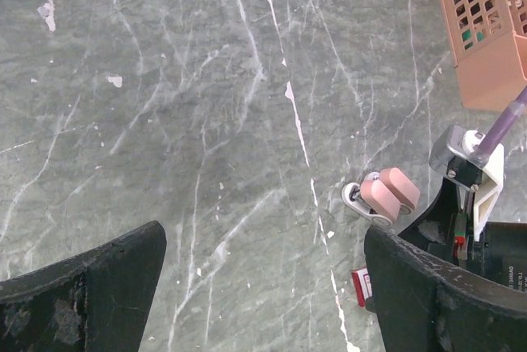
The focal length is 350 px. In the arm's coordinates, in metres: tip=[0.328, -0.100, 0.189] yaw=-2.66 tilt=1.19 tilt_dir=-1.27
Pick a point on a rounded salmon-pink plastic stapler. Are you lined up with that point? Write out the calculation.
Rounded salmon-pink plastic stapler: pixel (382, 198)
Spot straight below the gripper: (189, 254)
Offset right in the image ≈ 0.187 m
Offset up in the image ≈ 0.062 m
Image right, in the arm's axes = (cos(yaw), sin(yaw)) = (cos(-2.66), sin(-2.66)) = (-0.886, -0.463)
Image up, in the arm's axes = (-sin(yaw), cos(yaw)) = (0.463, -0.886)
Move = offset right × image right + offset up × image up = 0.187 × (-0.886, -0.463) + 0.062 × (0.463, -0.886) = (-0.137, -0.142) m
Goal = tip + move = (0.328, -0.100) + (-0.137, -0.142) = (0.191, -0.242) m
Distance to move = √((-0.137)² + (-0.142)²) = 0.197 m
Lined up (within 0.02 m)? 0.197 ≥ 0.02, so no
